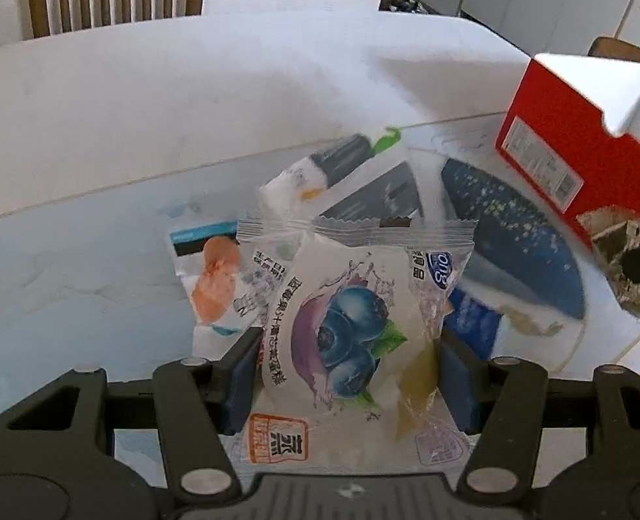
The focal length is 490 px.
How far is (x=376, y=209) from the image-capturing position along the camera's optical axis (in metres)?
0.31

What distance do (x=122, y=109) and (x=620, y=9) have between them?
2220mm

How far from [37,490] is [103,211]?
0.31 meters

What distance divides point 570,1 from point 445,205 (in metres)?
2.22

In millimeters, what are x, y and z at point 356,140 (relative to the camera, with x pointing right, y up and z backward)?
(23, 75, -300)

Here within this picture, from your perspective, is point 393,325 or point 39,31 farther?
point 39,31

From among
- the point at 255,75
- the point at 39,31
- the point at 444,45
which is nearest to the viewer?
the point at 255,75

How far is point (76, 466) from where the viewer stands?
61mm

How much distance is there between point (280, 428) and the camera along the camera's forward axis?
12.4cm

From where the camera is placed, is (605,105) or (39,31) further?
(39,31)

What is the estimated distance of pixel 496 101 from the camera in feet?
1.79

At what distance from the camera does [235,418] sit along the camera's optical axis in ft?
0.34

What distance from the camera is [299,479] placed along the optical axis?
0.06 m

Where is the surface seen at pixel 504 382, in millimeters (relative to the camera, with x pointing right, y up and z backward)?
(37, -25, -92)

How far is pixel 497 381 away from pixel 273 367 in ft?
0.19

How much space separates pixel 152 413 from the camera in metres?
0.09

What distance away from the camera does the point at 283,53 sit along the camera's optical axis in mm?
528

